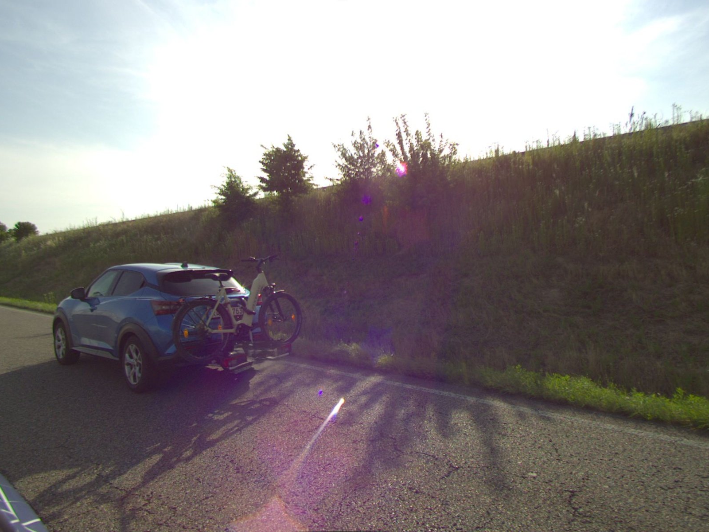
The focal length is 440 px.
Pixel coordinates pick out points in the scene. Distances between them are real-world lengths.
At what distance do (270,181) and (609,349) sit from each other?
47.4 feet

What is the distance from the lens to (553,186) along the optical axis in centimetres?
1207

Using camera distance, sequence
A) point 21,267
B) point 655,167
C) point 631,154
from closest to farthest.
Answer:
point 655,167
point 631,154
point 21,267

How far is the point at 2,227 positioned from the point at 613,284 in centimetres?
6990

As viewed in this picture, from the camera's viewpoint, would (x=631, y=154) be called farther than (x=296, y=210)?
No

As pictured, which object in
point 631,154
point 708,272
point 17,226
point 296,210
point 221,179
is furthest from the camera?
point 17,226

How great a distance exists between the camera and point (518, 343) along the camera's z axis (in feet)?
25.6

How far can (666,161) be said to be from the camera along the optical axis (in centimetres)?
1066

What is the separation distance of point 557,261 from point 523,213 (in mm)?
2392

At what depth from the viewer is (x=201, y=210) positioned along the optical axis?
82.6ft

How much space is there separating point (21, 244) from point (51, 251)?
20.1 meters

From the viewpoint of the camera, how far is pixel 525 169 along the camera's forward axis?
42.8 feet

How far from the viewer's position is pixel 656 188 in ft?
31.4

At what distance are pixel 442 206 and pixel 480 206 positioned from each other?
1.39 meters

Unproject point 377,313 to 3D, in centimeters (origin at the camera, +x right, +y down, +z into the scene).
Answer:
(22, 46, 436)

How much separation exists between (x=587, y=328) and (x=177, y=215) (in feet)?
88.2

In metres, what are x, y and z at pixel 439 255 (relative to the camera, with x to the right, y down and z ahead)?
(2.23, -0.27, 11.61)

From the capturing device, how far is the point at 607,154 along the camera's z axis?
1154 cm

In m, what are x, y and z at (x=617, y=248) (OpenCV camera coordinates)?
(5.26, -0.34, 8.95)

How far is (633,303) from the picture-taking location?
25.0ft

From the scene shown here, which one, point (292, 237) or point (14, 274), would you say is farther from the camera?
point (14, 274)

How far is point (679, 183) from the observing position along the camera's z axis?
9.69 meters

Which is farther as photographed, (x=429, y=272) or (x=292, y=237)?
(x=292, y=237)
